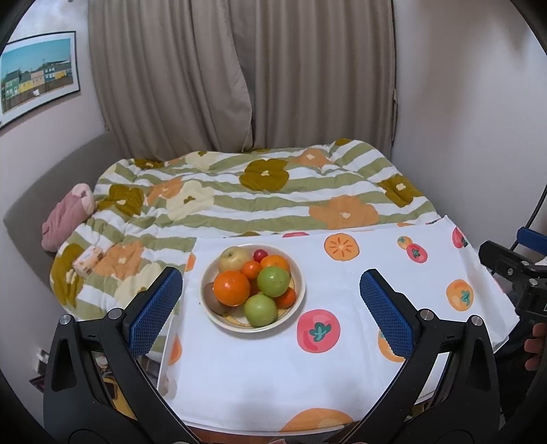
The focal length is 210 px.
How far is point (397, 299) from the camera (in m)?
0.079
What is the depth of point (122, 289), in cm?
56.1
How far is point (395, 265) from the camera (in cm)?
39.3
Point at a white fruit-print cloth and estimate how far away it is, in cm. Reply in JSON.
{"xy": [274, 369], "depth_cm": 25.9}
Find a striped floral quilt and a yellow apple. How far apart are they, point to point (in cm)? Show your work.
Striped floral quilt: pixel (274, 194), depth ≈ 95.3 cm
Yellow apple: pixel (234, 258), depth ≈ 36.8 cm
Difference in the image plane ≈ 17.4 cm
Depth difference = 95.3 - 36.8 = 58.5 cm
Straight-line distance = sqrt(difference in the image plane^2 + depth difference^2) = sqrt(17.4^2 + 58.5^2) = 61.0 cm
